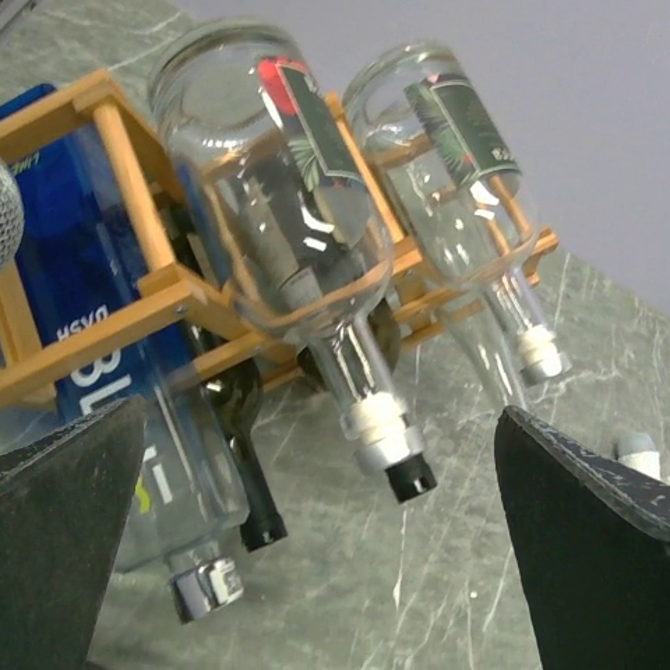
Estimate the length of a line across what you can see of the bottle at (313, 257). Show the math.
Physical span ≈ 8.4 cm
Edge pixels: (234, 294), (382, 226)
Apparent span = √((382 − 234)² + (294 − 226)²) = 163 px
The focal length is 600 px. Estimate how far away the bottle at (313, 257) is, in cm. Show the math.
Depth = focal length × physical span ÷ apparent span = 600 × 8.4 ÷ 163 = 30.9 cm
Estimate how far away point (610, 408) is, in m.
0.827
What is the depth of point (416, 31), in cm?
72.7
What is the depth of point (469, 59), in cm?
74.4
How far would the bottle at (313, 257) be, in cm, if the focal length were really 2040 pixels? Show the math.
Depth = focal length × physical span ÷ apparent span = 2040 × 8.4 ÷ 163 = 105.1 cm
